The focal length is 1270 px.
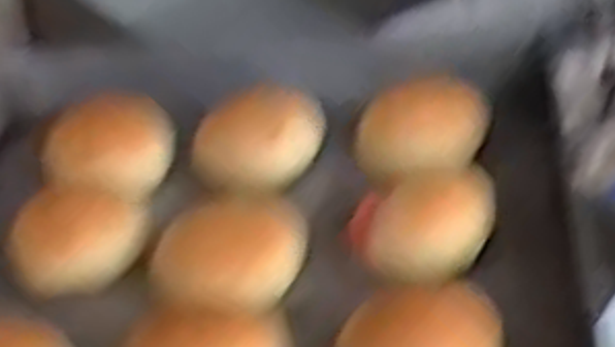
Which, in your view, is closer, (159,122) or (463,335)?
(463,335)

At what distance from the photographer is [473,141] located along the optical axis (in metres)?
0.956

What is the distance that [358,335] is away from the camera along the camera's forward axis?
0.715 meters

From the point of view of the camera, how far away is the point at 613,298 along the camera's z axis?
2.558ft

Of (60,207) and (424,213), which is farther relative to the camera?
(60,207)

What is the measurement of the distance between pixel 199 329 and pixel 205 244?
132 millimetres

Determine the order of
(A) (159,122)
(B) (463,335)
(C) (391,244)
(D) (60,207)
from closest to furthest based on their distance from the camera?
(B) (463,335)
(C) (391,244)
(D) (60,207)
(A) (159,122)

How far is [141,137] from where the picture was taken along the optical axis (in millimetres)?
1004

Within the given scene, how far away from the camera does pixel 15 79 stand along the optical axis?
1.042 meters

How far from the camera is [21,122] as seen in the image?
105.4 cm

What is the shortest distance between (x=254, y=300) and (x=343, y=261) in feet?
0.210

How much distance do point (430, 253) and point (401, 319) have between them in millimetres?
124

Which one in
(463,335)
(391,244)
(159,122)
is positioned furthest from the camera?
(159,122)

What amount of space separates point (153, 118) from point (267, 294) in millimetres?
232

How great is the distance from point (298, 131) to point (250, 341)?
25.9cm

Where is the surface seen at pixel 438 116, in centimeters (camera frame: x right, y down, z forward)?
(9.8, -4.2, 94.8)

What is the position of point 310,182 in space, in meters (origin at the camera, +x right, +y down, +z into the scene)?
(0.002, 0.007, 0.968)

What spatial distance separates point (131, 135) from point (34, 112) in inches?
3.84

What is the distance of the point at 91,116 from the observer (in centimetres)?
103.2

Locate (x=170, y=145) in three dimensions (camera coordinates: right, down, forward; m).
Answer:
(-0.108, -0.022, 1.012)

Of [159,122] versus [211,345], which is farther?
[159,122]

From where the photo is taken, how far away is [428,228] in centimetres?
81.8

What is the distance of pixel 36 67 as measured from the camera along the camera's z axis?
104.2 centimetres
